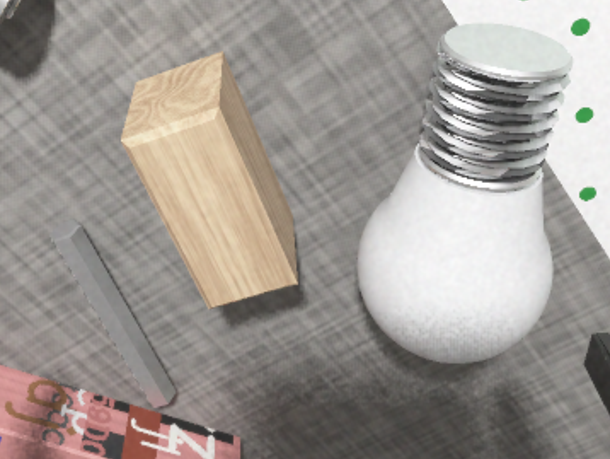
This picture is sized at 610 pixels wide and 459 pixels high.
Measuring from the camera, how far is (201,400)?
24.7 centimetres

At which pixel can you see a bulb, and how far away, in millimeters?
(471, 202), 171 millimeters

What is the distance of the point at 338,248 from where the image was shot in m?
0.22

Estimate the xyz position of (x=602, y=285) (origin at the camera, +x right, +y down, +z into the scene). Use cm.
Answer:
(7.6, 1.4, 23.0)

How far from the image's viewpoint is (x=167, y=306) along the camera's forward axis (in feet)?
0.74

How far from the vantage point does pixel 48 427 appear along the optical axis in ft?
0.74

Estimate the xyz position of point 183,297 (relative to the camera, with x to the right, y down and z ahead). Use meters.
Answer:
(-0.032, 0.018, 0.225)

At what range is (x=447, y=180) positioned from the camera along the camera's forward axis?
172 mm

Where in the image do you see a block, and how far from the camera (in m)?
(212, 181), 0.170 m

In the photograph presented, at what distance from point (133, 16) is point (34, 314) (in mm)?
91

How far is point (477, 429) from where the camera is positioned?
25.9 centimetres

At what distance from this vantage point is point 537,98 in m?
0.16

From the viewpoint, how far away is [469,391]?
0.25 metres
